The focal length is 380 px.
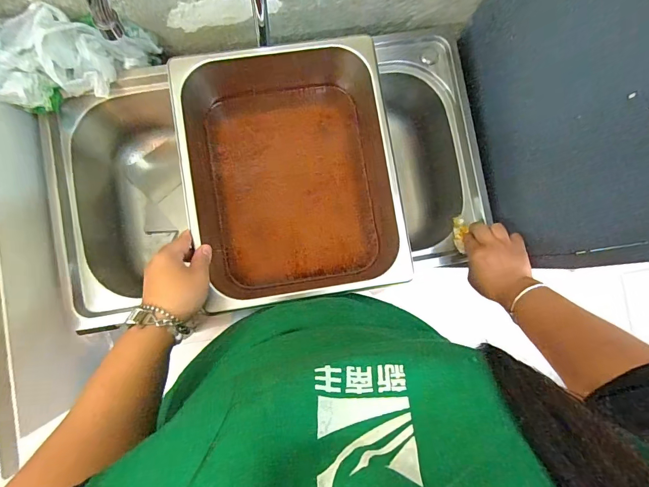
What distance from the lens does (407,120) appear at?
0.75 meters

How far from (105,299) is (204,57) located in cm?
39.6

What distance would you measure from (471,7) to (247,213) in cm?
52.9

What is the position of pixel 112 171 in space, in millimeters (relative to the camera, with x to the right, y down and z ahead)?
(-398, -136, 694)

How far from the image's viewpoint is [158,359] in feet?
1.17

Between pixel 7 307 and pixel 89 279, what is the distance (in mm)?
111

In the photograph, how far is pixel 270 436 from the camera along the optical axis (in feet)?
0.54

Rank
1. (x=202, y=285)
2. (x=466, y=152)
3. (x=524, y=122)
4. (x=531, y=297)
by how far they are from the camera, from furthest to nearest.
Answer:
(x=466, y=152)
(x=524, y=122)
(x=531, y=297)
(x=202, y=285)

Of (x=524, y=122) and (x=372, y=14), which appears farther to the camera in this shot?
(x=372, y=14)

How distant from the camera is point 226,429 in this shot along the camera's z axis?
170mm

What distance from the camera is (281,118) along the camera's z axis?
574mm

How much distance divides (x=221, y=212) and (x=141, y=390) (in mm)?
275

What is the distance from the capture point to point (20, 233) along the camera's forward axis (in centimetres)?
52.2

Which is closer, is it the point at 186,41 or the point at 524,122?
the point at 524,122

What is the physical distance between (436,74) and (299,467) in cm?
64.4

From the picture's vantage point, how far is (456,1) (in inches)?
25.42

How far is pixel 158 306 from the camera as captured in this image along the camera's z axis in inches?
14.47

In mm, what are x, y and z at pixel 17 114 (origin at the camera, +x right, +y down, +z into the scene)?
(-461, -193, 550)

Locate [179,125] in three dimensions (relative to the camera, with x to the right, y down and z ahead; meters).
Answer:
(-0.179, -0.145, 0.457)

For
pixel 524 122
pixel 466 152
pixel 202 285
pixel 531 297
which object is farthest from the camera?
pixel 466 152

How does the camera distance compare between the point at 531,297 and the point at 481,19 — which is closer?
the point at 531,297

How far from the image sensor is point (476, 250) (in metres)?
0.54

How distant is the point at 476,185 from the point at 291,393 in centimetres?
53.7
